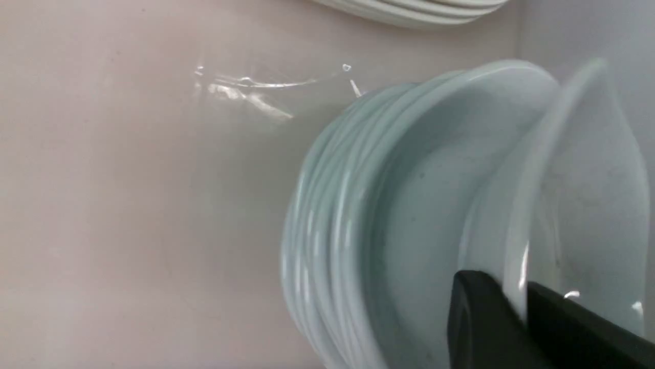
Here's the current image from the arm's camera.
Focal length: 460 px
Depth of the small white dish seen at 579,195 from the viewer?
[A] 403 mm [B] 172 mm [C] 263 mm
B

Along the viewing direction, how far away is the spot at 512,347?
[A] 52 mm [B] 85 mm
B

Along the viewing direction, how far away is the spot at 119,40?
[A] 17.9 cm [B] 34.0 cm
A

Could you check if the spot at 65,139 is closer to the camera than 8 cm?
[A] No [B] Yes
A

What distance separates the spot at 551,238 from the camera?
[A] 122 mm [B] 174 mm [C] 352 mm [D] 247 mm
B

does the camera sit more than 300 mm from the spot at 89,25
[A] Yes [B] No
B

